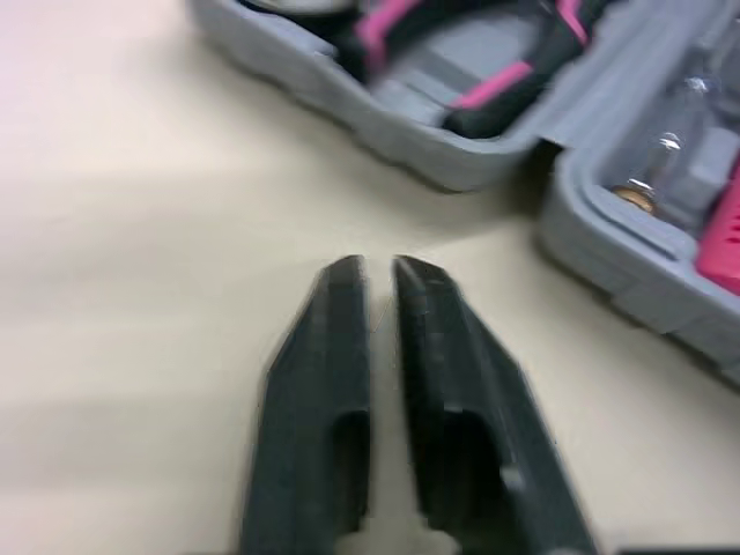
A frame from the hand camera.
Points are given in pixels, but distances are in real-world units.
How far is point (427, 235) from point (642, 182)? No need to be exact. 59 millimetres.
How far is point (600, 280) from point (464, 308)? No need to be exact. 50 millimetres.
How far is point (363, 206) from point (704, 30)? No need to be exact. 116 millimetres.
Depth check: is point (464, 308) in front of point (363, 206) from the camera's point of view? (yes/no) Yes.
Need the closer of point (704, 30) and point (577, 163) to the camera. Point (577, 163).
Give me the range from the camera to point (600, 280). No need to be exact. 105 millimetres.
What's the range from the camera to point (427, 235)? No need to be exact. 115 millimetres.
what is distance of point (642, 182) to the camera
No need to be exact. 119 millimetres.
